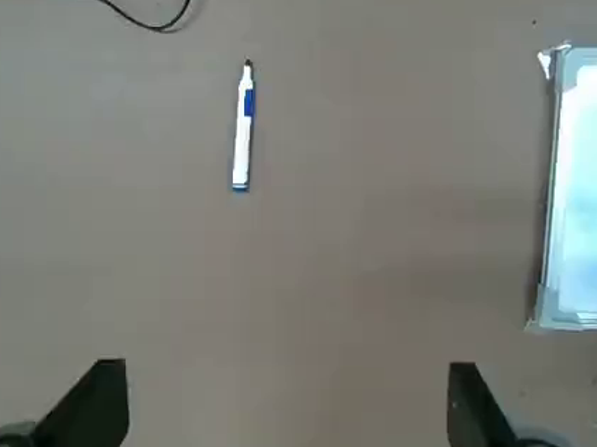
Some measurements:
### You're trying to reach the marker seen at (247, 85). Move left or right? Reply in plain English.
For the marker seen at (247, 85), it's left.

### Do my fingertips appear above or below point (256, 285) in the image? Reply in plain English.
The fingertips appear below point (256, 285) in the image.

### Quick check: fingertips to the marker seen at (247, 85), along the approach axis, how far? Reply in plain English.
42.7 centimetres from the fingertips.

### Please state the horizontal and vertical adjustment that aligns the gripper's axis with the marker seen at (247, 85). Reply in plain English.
Move 7.4 centimetres left and 10.8 centimetres up.

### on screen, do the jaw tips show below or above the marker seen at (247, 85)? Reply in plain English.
The jaw tips appear below the marker seen at (247, 85) in the image.

